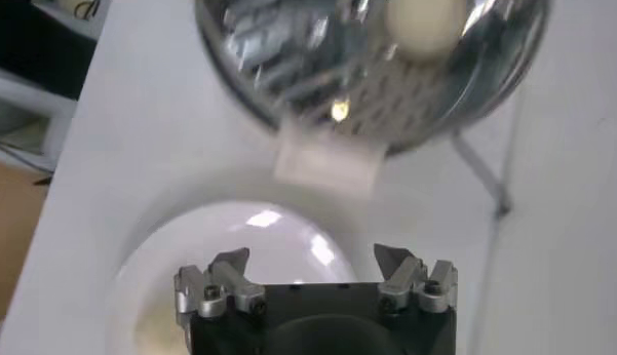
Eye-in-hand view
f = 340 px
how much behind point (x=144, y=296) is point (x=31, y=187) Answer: About 66 centimetres.
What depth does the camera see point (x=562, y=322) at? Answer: About 50 centimetres.
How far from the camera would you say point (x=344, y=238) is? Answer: About 46 centimetres.
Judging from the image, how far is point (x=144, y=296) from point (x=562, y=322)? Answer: About 58 centimetres.
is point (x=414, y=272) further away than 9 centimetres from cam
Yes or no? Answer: Yes.
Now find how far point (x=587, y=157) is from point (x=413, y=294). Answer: About 54 centimetres.
